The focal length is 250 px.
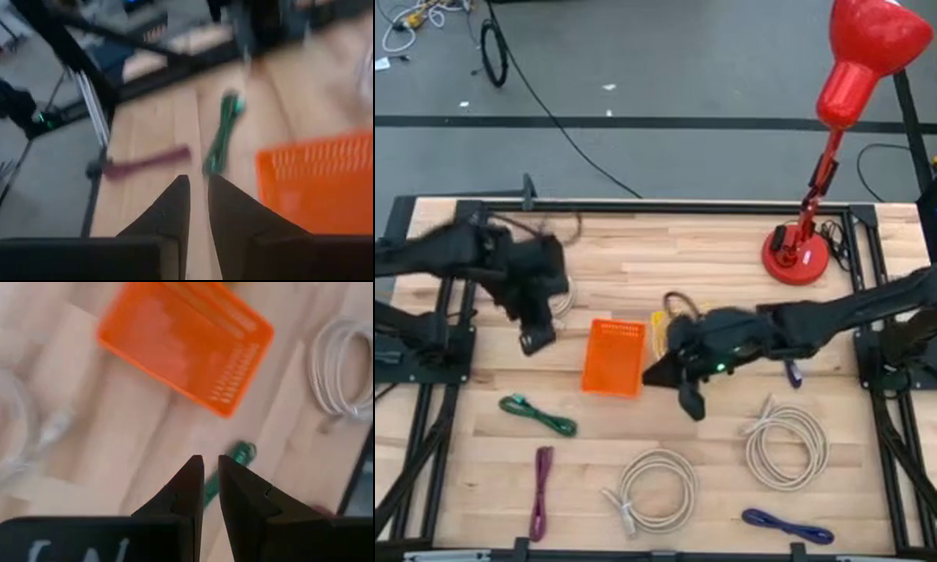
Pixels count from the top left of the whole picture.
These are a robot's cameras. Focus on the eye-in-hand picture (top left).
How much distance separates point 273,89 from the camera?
1.400 feet

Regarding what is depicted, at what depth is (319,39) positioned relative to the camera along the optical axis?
45.5cm

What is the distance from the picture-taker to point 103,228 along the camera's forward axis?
1.275ft

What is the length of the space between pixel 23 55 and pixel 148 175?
17.659 ft

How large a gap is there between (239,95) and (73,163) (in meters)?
1.819

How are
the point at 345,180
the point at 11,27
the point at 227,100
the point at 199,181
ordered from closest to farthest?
the point at 345,180
the point at 199,181
the point at 227,100
the point at 11,27

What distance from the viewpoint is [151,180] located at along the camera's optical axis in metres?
0.410

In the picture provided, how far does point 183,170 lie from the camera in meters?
0.397

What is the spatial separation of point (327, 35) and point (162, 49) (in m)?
0.297

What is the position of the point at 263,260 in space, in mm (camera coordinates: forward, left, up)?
(56, -17, -27)

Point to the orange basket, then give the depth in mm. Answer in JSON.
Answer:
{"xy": [333, 179], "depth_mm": 298}

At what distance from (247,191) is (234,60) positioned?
281mm

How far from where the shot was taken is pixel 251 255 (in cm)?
6.2

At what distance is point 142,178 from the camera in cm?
42.0

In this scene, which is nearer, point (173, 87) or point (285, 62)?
point (285, 62)

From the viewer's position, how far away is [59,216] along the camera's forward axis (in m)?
1.668

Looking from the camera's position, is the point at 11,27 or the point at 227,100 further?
the point at 11,27

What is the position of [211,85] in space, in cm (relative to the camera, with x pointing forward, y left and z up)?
(49.5, -4.9, 10.5)
